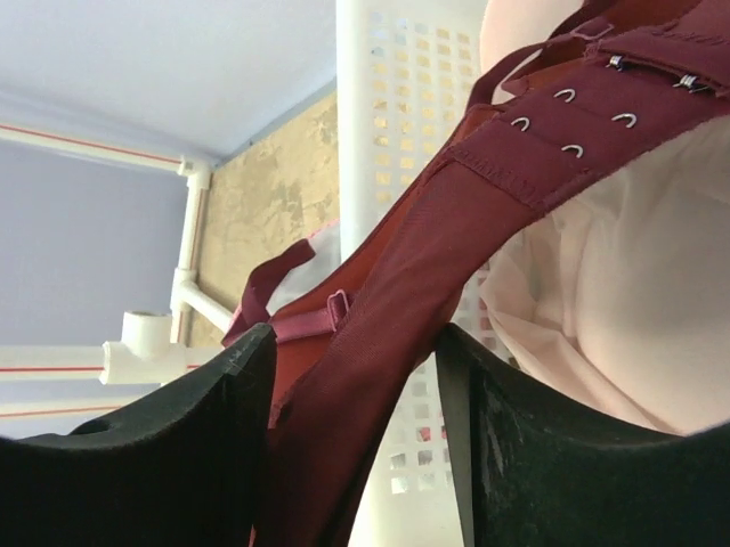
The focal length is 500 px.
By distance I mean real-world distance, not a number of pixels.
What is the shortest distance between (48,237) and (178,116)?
34.7 centimetres

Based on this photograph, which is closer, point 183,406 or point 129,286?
point 183,406

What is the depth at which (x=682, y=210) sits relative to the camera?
0.195 metres

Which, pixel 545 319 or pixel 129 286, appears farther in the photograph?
pixel 129 286

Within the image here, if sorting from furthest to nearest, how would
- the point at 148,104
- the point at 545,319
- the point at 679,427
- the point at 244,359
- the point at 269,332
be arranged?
the point at 148,104 → the point at 545,319 → the point at 679,427 → the point at 269,332 → the point at 244,359

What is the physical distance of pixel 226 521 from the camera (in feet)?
0.302

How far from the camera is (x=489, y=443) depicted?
0.290ft

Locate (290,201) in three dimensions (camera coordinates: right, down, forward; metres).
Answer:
(-0.081, -0.078, 0.536)

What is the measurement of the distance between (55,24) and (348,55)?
36.4 cm

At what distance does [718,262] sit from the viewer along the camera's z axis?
0.180 m

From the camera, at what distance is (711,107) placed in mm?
117

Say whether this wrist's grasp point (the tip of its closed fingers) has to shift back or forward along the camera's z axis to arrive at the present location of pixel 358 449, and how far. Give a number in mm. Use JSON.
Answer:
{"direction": "back", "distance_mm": 36}

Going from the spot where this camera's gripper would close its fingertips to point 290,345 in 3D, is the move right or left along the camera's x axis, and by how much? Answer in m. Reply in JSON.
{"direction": "left", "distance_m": 0.022}

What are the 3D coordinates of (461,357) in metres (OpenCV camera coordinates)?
(0.022, 0.019, 0.115)

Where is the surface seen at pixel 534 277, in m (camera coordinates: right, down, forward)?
(0.086, 0.002, 0.253)

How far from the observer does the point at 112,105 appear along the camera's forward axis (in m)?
0.624

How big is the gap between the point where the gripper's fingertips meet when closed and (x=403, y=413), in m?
0.088

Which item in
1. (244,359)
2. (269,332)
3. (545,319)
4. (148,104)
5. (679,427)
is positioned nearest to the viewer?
(244,359)

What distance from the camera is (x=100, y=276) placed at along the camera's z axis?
2.750 ft

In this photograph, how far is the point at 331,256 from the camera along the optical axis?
0.298m

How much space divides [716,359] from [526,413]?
0.137 metres

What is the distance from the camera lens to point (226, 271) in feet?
2.225

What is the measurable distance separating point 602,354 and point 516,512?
0.518ft

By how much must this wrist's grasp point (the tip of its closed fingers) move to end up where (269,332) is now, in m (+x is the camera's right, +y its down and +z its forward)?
(-0.023, -0.002, -0.015)

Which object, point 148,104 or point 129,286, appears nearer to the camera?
point 148,104

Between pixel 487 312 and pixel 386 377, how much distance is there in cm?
14.9
